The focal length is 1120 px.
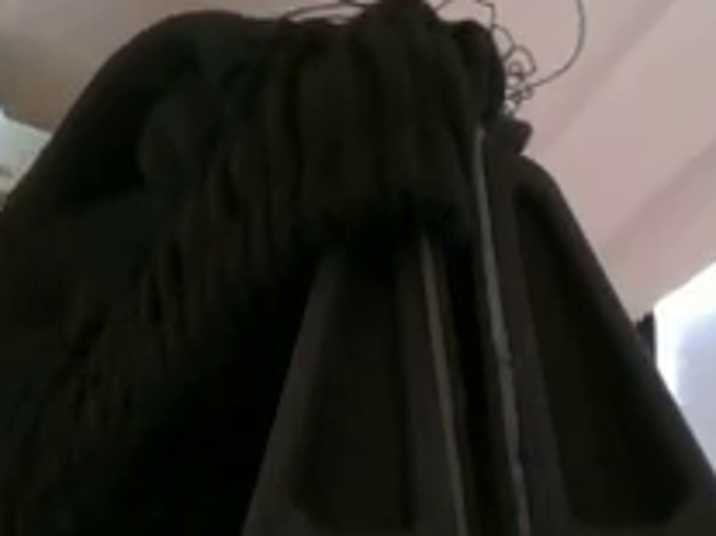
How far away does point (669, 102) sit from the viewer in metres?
0.907

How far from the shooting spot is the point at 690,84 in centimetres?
88.8

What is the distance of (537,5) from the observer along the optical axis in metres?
0.832

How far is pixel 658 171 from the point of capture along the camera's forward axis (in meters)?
0.987

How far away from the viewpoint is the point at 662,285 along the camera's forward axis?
114.1 centimetres
